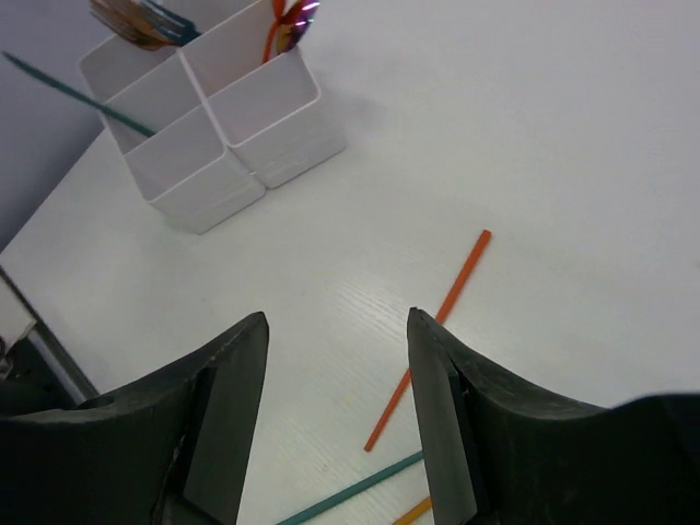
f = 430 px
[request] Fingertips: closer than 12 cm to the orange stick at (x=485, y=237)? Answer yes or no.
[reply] no
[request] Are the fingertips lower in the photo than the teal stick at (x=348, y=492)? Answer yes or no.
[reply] no
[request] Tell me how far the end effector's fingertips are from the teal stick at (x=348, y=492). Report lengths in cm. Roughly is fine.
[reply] 20
